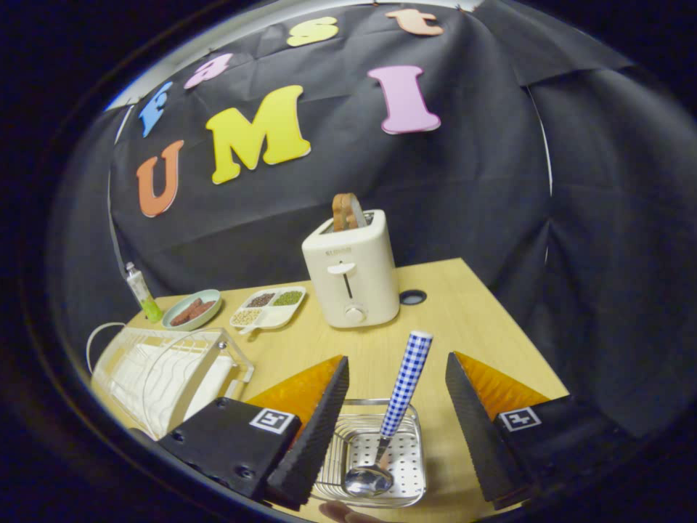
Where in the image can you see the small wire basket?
[410,479]

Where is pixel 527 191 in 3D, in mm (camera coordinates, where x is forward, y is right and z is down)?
(495, 495, -242)

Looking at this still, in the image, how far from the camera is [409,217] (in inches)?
23.41

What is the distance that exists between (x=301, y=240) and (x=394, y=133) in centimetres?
41.7

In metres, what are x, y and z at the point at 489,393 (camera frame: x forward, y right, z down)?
(0.078, 0.062, 0.072)

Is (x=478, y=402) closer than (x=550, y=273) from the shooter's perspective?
Yes

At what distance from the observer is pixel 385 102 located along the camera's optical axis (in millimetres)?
479

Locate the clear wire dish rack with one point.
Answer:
[160, 374]

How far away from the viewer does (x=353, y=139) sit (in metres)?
0.536

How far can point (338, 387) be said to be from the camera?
0.112m

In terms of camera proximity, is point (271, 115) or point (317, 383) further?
point (271, 115)

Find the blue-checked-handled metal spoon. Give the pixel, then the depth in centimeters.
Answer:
(399, 399), 11.7 centimeters

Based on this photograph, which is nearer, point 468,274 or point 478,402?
point 478,402

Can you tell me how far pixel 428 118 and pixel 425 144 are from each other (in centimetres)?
9.2

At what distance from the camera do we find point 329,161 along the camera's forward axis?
568 mm

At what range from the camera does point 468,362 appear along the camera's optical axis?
11.3cm

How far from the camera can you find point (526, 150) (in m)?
0.444

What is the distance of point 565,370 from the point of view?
429 mm

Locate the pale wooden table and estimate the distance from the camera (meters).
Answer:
[465,319], 0.314 meters

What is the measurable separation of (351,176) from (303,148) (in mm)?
172

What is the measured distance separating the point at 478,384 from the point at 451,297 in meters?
0.321

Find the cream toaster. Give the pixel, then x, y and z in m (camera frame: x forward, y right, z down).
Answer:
[352,272], at (0.318, 0.005, 0.017)
